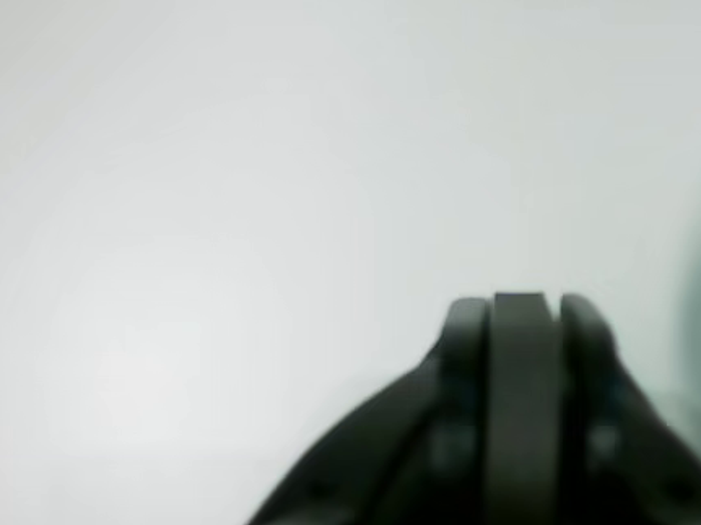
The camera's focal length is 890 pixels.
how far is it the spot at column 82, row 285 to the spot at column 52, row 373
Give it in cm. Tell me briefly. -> About 2.3 cm.
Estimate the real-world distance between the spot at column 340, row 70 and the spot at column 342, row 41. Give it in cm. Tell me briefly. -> 0.6 cm or so.
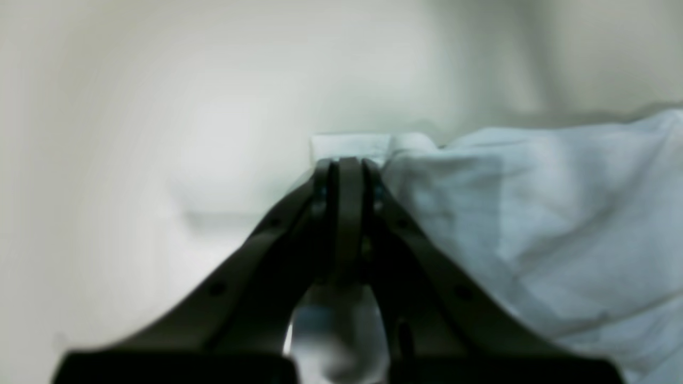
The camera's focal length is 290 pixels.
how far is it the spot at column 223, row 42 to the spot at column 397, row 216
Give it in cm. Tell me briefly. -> About 10.4 cm.
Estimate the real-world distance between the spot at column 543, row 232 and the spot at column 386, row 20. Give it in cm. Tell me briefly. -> 12.3 cm or so.
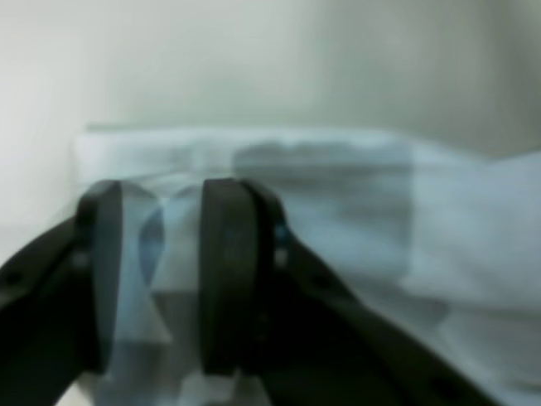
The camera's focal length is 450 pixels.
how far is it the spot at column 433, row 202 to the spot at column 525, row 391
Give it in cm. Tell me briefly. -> About 8.0 cm.
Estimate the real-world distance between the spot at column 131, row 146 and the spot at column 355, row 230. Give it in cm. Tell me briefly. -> 7.8 cm or so.
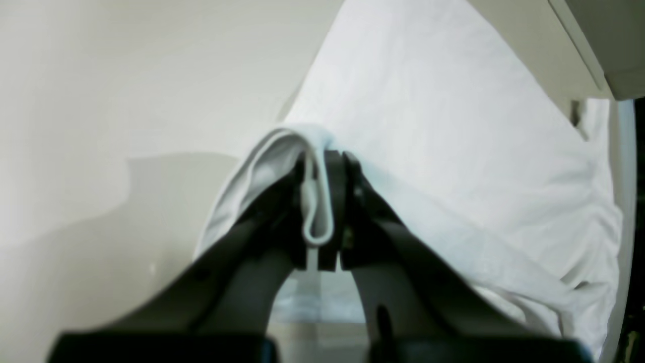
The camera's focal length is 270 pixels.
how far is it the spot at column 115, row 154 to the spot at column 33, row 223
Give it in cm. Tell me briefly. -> About 5.1 cm.
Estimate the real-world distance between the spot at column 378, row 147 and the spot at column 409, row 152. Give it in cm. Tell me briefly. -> 2.7 cm or so.
